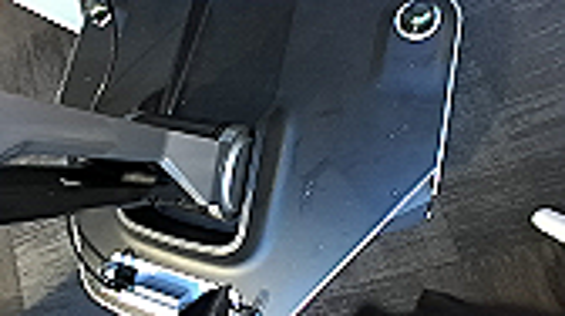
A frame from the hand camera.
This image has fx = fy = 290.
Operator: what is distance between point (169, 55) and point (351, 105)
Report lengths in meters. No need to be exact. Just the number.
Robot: 0.32
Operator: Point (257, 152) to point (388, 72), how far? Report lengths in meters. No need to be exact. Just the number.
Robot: 0.21
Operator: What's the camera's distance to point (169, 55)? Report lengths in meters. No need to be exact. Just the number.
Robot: 0.50
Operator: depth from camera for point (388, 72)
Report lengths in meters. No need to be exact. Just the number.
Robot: 0.39
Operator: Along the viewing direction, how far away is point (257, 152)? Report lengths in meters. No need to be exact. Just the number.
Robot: 0.42
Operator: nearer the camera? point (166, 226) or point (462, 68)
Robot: point (166, 226)
